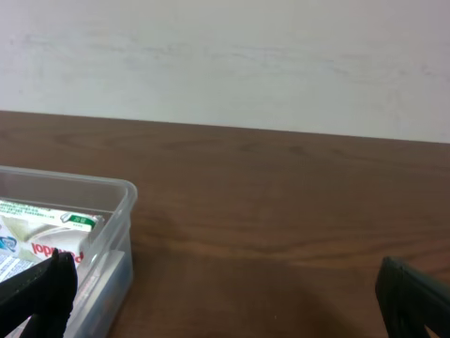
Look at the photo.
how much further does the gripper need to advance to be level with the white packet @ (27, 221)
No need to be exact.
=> 128 mm
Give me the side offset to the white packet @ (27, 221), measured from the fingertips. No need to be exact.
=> 159 mm left
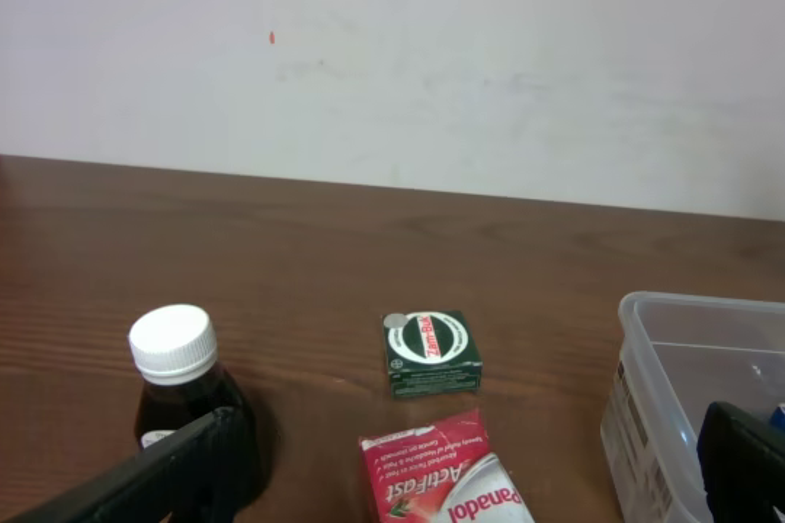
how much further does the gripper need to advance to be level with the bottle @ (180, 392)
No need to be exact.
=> 81 mm
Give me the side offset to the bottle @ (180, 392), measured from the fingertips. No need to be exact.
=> 118 mm left
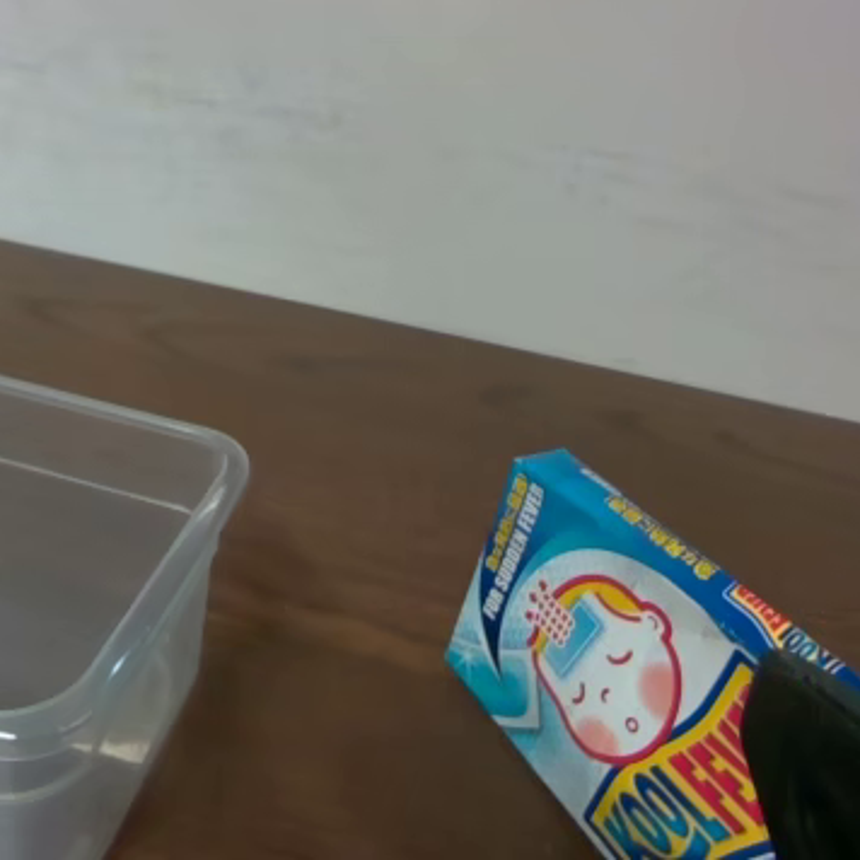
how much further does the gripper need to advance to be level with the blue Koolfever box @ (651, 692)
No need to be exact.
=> 112 mm
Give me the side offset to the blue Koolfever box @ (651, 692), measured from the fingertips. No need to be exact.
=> 90 mm right
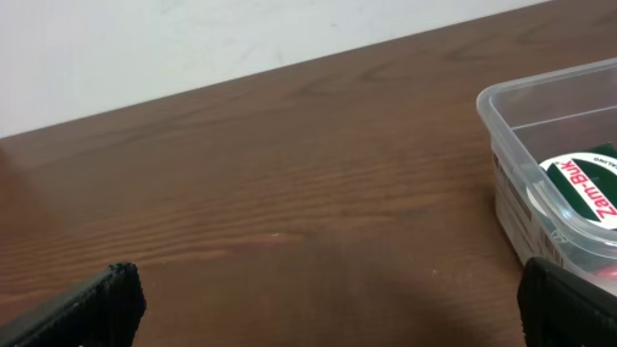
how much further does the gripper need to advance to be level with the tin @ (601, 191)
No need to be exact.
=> 106 mm
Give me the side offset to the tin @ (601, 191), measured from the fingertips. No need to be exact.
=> 150 mm right
